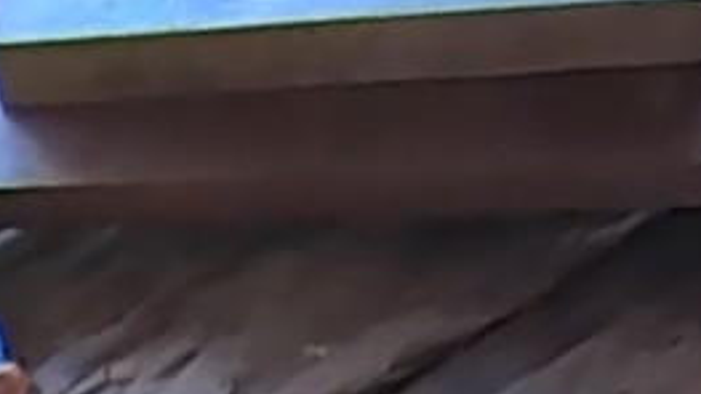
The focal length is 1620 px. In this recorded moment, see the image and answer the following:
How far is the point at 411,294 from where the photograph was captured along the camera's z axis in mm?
629

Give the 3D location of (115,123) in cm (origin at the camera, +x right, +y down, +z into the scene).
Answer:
(-9.4, -2.9, 64.3)

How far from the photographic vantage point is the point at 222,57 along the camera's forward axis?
633 millimetres

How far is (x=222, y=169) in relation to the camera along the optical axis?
0.625 m

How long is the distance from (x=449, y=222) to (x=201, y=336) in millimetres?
106

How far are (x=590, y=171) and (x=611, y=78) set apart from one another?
0.150ft

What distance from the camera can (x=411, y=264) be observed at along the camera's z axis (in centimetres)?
64.0

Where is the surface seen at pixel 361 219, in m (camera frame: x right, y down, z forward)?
(0.004, 0.009, 0.637)

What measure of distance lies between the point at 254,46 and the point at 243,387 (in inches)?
5.26

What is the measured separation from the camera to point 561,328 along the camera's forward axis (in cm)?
62.3

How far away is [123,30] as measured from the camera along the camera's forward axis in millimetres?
631

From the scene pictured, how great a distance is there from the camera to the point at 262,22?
0.626m

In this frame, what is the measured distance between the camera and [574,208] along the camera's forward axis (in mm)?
630

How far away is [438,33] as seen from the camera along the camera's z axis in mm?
627

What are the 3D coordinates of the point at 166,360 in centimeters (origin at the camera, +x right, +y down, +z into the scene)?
(-7.0, 6.2, 60.9)

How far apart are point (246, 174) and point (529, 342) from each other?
0.410ft
